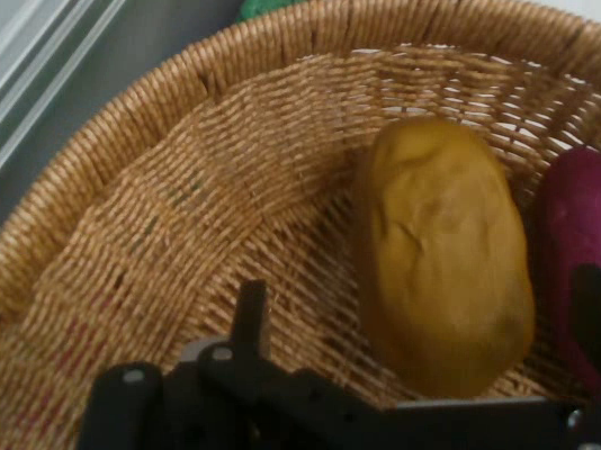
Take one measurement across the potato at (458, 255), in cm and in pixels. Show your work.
Actual size ≈ 5.5 cm
Edges: (354, 267), (525, 248)
Size in pixels = √((525 − 354)² + (267 − 248)²) = 172 px
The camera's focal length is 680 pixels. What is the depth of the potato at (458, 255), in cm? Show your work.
Depth = focal length × actual size / size in pixels = 680 × 5.5 / 172 = 21.7 cm
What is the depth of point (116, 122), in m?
0.220
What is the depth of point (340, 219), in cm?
27.6
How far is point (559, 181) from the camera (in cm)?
24.0
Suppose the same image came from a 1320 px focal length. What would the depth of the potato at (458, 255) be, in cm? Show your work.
Depth = focal length × actual size / size in pixels = 1320 × 5.5 / 172 = 42.2 cm
